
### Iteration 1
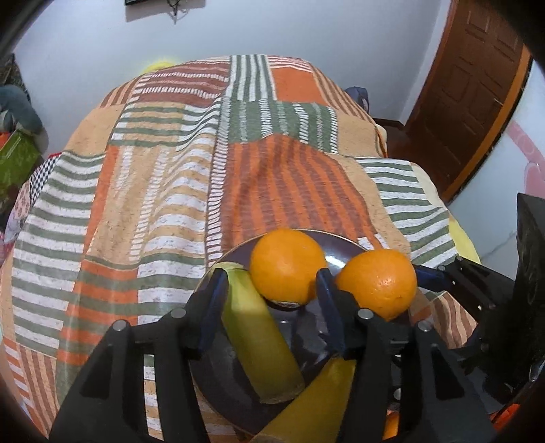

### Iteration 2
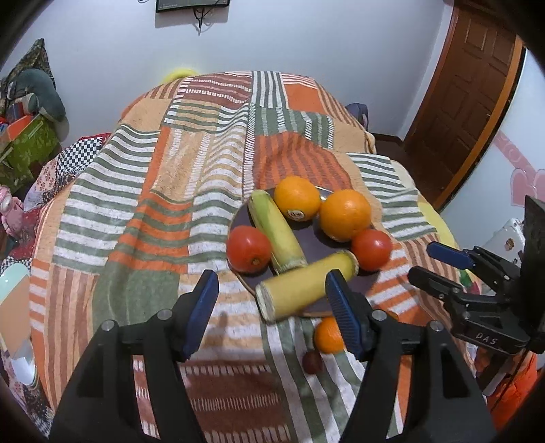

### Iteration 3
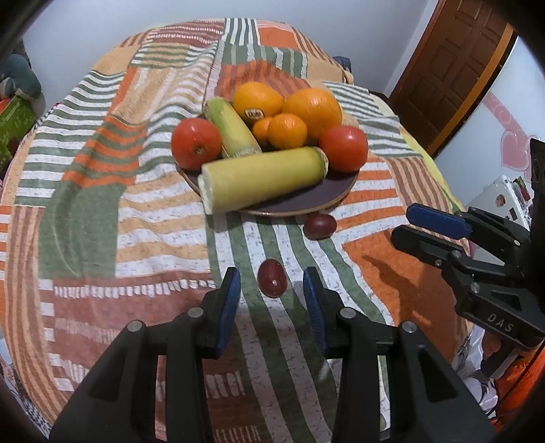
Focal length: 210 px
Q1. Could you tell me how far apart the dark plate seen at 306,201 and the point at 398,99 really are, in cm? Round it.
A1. Approximately 225cm.

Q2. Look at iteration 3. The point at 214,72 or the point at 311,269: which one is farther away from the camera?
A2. The point at 214,72.

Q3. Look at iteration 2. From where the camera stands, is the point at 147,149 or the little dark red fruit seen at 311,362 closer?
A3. The little dark red fruit seen at 311,362.

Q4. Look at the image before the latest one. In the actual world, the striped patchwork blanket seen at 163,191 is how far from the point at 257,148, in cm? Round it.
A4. Approximately 19cm.

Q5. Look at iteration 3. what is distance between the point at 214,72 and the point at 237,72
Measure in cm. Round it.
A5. Approximately 5cm.

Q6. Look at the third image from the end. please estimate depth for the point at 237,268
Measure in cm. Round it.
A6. Approximately 15cm.

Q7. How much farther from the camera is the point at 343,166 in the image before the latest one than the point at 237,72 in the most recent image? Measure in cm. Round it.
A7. 8cm.

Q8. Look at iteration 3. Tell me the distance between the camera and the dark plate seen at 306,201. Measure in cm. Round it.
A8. Approximately 17cm.

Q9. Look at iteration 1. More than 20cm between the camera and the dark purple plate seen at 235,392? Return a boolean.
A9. False

